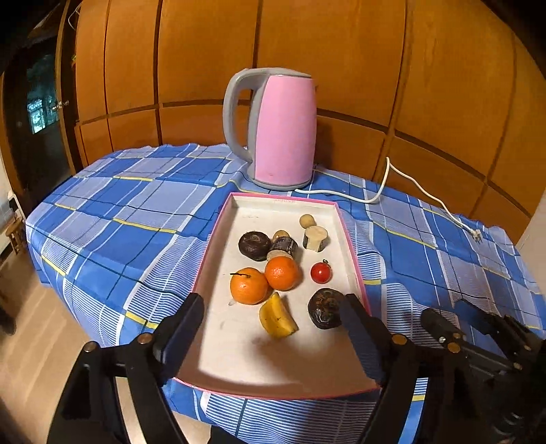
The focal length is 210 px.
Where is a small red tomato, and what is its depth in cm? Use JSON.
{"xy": [321, 272], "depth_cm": 24.1}
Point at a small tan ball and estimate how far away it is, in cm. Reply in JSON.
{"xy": [307, 220], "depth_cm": 32.2}
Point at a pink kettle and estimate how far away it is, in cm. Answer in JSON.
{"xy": [283, 130], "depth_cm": 34.0}
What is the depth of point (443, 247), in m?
0.342
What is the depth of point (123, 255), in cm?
26.0
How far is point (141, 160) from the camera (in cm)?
54.2
